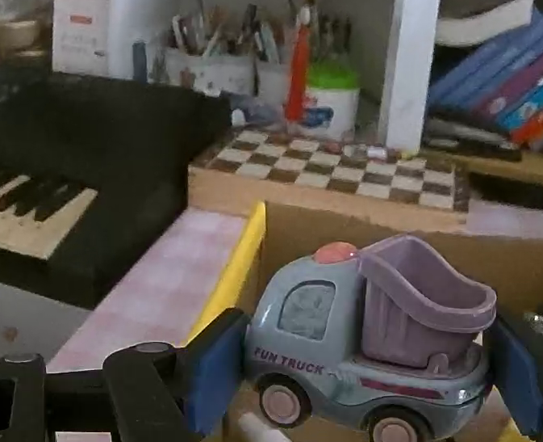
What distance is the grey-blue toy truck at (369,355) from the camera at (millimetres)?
124 mm
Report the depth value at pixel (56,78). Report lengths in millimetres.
785 mm
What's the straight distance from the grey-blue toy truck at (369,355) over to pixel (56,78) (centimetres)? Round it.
77 cm
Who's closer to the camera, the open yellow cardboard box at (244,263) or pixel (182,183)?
the open yellow cardboard box at (244,263)
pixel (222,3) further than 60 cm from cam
yep
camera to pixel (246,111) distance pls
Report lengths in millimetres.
835 mm
